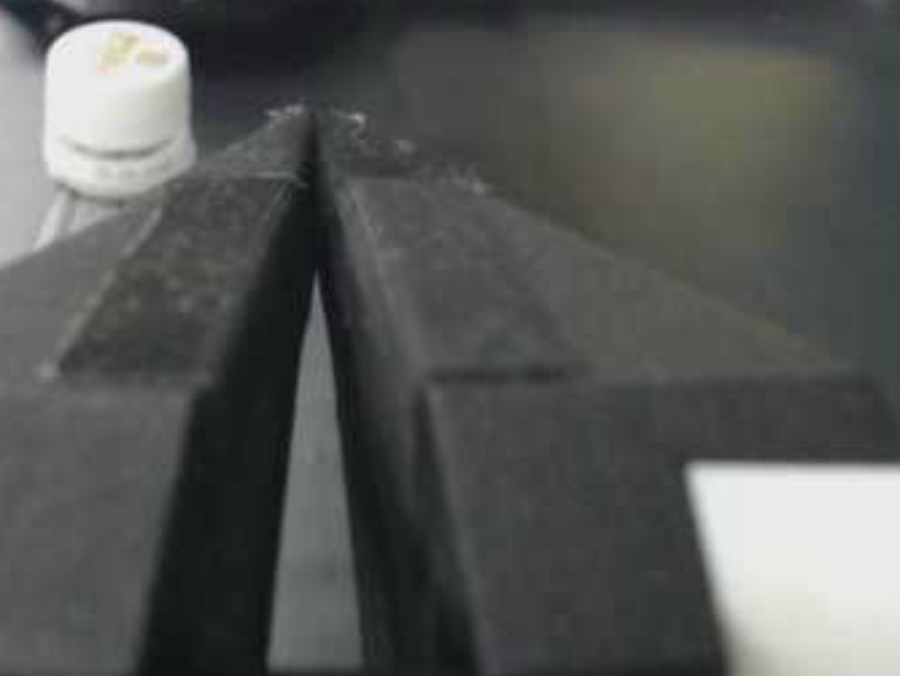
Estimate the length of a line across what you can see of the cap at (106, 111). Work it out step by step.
True size ~ 3.2 cm
Edges: (44, 111), (189, 111)
Size in the image = 189 - 44 = 145 px
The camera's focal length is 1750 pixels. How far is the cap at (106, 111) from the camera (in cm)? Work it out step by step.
Distance = focal length * true size / size in the image = 1750 * 3.2 / 145 = 38.6 cm
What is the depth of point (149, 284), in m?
0.100
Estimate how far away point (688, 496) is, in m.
0.070
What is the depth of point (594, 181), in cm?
68.8
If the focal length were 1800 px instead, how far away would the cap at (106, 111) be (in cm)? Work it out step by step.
Distance = focal length * true size / size in the image = 1800 * 3.2 / 145 = 39.7 cm
